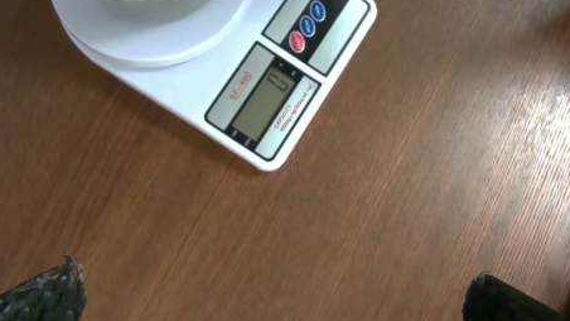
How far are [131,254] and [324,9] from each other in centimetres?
22.1

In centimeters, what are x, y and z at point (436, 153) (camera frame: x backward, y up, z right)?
(-30.1, 0.5, 11.1)

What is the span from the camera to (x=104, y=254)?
0.28 m

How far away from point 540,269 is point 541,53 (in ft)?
0.54

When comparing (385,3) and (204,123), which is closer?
(204,123)

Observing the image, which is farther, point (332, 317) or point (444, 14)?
point (444, 14)

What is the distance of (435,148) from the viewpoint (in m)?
0.30

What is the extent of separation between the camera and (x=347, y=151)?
0.30 meters

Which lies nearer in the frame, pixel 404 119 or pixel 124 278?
pixel 124 278

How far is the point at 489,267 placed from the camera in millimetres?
288

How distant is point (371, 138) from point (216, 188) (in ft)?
0.39

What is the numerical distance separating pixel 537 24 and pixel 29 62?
0.40m

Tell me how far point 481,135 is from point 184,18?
8.99 inches

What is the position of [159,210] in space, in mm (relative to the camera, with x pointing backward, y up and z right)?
(-287, -35, -88)

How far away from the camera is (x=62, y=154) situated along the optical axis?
0.29 meters

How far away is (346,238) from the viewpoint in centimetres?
28.8

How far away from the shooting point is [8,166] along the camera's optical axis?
11.38 inches

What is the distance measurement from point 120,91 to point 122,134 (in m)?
0.03

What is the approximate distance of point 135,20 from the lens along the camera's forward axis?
0.26m

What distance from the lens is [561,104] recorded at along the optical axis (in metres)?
0.31

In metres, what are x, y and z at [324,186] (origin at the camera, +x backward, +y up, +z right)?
(-0.294, -0.018, 0.028)
